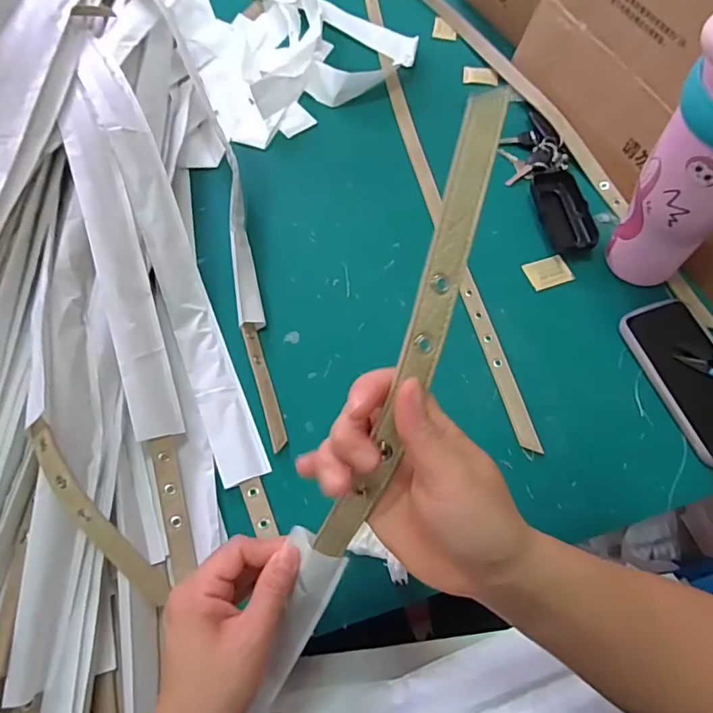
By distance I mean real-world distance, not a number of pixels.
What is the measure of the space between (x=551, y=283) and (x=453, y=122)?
0.893ft

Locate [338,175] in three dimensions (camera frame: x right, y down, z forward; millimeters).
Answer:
(-22, -228, 637)

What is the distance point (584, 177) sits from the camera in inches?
24.83

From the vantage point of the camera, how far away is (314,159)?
2.134 feet

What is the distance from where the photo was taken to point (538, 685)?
40.6 centimetres

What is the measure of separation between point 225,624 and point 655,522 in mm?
1173

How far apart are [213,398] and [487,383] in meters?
0.275

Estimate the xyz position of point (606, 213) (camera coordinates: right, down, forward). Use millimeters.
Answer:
(304, -174, 601)

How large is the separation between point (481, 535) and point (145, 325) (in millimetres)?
371

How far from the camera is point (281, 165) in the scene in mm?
645

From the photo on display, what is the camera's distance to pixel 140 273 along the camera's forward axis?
19.46 inches

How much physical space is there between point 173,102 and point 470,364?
51.6 cm

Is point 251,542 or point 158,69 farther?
point 158,69

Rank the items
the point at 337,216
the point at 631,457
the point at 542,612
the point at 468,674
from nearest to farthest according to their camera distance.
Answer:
the point at 542,612 < the point at 468,674 < the point at 631,457 < the point at 337,216

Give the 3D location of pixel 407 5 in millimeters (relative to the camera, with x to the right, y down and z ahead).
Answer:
(82, -556, 796)

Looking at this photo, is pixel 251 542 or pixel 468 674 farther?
pixel 468 674

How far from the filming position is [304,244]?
59.3 cm

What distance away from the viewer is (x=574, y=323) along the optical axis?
0.542 meters

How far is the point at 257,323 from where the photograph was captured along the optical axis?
0.534 metres

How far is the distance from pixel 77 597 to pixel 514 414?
1.309 feet

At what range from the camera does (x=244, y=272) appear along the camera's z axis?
1.786ft

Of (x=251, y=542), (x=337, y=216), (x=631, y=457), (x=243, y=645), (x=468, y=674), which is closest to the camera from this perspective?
(x=243, y=645)

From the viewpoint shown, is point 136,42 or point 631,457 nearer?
point 631,457
